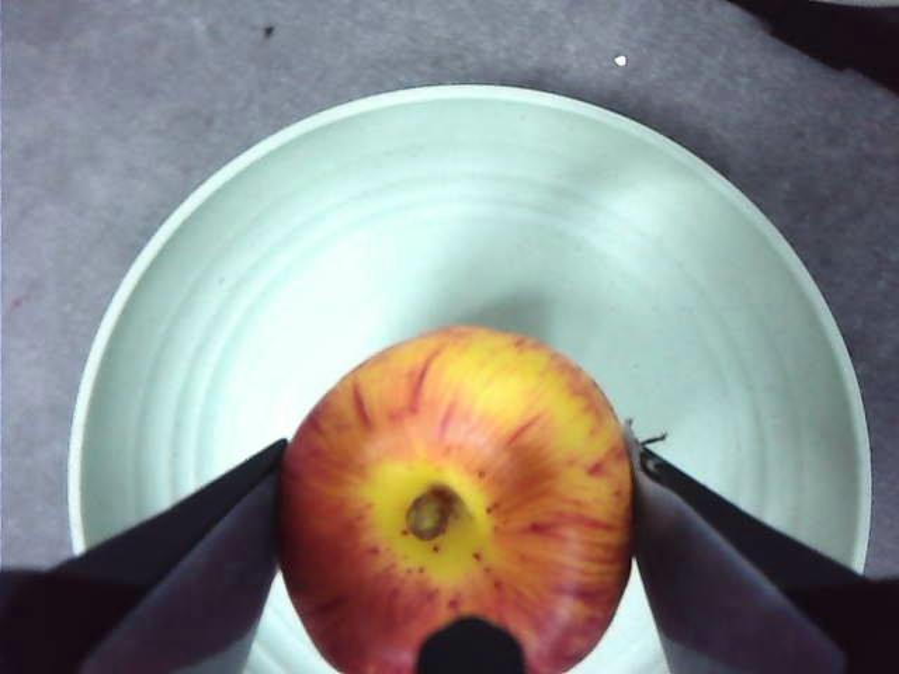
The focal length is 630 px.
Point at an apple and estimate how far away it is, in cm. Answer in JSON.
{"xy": [457, 478], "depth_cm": 10.3}
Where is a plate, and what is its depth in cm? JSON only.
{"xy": [403, 214], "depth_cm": 18.6}
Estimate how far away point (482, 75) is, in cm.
19.2
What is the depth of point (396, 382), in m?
0.110
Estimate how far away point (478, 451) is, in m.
0.103
